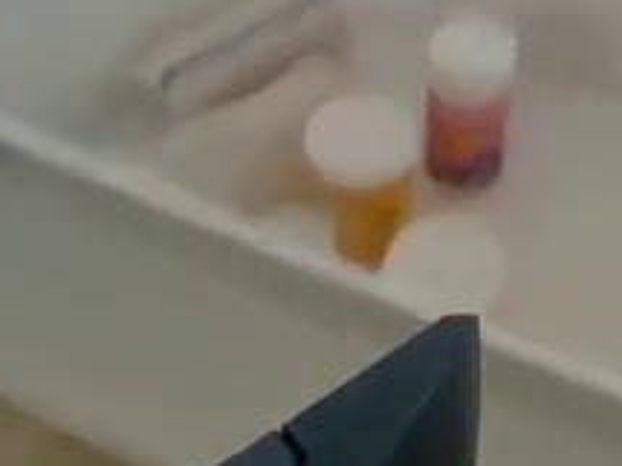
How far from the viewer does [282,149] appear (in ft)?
1.41

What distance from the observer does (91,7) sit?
44.0cm

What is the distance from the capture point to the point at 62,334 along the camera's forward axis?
0.29 m

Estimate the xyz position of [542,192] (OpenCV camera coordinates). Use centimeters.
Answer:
(11.1, -1.9, 44.0)

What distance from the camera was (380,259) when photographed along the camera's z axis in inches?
16.23

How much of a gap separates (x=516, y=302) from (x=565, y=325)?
0.02 m

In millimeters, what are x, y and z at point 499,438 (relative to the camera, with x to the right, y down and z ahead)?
(38, 41, 186)

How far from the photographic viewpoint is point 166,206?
194mm

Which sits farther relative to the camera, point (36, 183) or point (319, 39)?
point (319, 39)

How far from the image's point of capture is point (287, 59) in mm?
462

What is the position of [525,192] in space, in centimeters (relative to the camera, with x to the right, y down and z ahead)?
(10.2, -1.9, 44.1)

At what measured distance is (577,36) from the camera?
448 mm

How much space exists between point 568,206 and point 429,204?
0.216 ft

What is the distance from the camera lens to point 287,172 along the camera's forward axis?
1.403 ft

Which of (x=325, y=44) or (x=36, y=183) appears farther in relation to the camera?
(x=325, y=44)

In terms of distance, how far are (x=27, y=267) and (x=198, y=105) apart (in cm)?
18.2

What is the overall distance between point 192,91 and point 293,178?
5.8 centimetres

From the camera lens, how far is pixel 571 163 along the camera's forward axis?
0.45 meters

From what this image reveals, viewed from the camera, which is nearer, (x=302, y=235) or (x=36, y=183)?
(x=36, y=183)

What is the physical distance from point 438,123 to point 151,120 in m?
0.13

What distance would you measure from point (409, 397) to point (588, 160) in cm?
38.6
